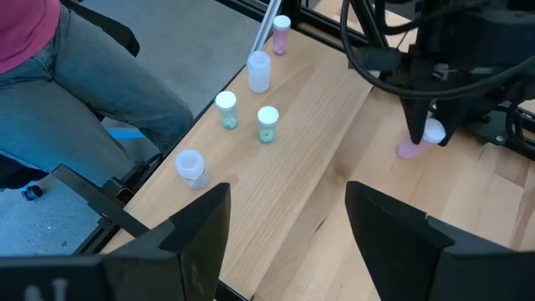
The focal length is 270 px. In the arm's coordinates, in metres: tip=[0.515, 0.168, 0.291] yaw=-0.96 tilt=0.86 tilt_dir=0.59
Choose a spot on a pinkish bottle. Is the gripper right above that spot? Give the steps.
Pinkish bottle: at (435, 133)
Going straight down, the gripper lands at: (273, 264)
Error right in the picture ≈ 0.170 m
Error up in the picture ≈ 0.115 m
Picture right, in the arm's axes = (cos(yaw), sin(yaw)) = (cos(-0.96), sin(-0.96)) = (0.574, -0.819)
Picture up, in the arm's axes = (-sin(yaw), cos(yaw)) = (0.819, 0.574)
Move = error right × picture right + error up × picture up = 0.170 × (0.574, -0.819) + 0.115 × (0.819, 0.574) = (0.192, -0.073) m
New position = tip + move = (0.515, 0.168) + (0.192, -0.073) = (0.707, 0.095) m
Distance to move = √(0.192² + (-0.073)²) = 0.205 m
Lined up (within 0.02 m)? 0.205 ≥ 0.02, so no
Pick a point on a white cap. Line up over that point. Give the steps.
White cap: at (188, 160)
Going straight down, the gripper lands at: (273, 264)
Error right in the picture ≈ -0.102 m
Error up in the picture ≈ 0.101 m
Picture right, in the arm's axes = (cos(yaw), sin(yaw)) = (cos(-0.96), sin(-0.96)) = (0.574, -0.819)
Picture up, in the arm's axes = (-sin(yaw), cos(yaw)) = (0.819, 0.574)
Move = error right × picture right + error up × picture up = -0.102 × (0.574, -0.819) + 0.101 × (0.819, 0.574) = (0.024, 0.142) m
New position = tip + move = (0.515, 0.168) + (0.024, 0.142) = (0.539, 0.310) m
Distance to move = √(0.024² + 0.142²) = 0.144 m
Already lined up (within 0.02 m)? 0.144 ≥ 0.02, so no
